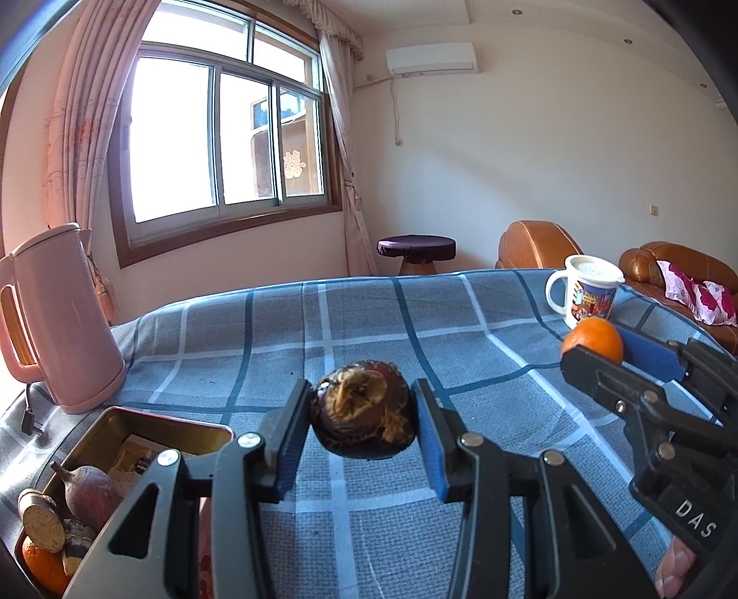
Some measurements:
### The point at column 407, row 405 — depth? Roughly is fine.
0.1m.

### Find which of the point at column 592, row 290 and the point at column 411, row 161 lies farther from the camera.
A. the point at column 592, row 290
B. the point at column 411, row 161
B

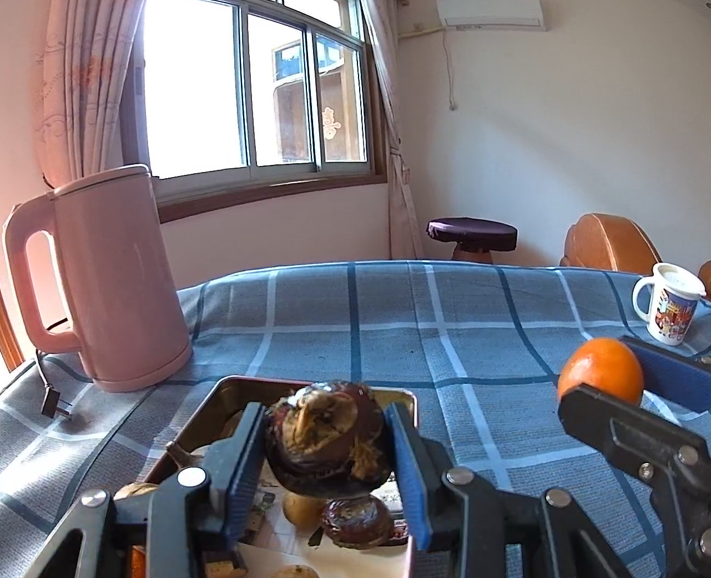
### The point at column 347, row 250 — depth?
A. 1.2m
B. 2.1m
B

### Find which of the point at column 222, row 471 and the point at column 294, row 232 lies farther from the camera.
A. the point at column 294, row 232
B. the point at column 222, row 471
A

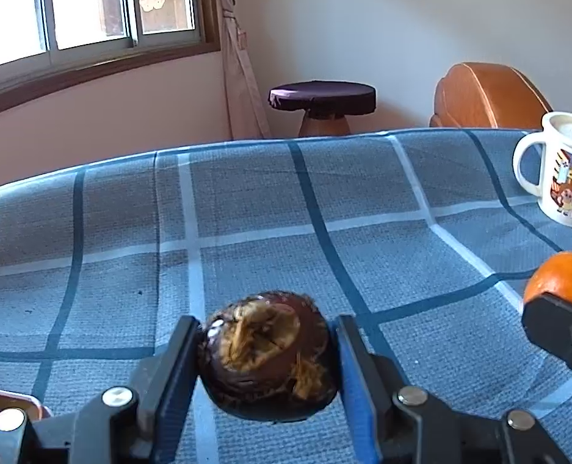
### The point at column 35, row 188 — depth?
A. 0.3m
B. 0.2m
A

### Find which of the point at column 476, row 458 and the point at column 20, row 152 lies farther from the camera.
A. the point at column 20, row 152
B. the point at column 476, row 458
A

